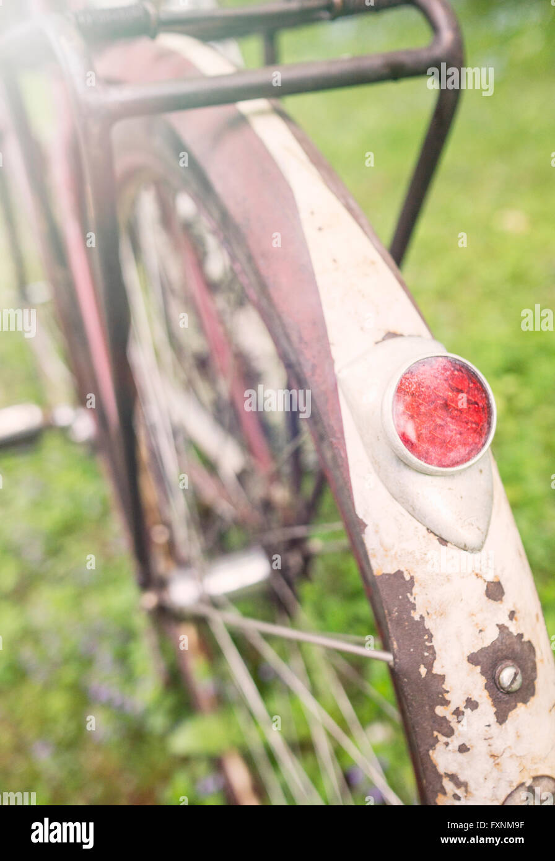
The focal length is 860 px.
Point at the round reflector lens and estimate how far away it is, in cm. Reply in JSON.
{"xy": [442, 412], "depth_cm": 32.4}
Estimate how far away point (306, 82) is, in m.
0.36
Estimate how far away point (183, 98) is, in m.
0.34
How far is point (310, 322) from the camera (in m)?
0.34
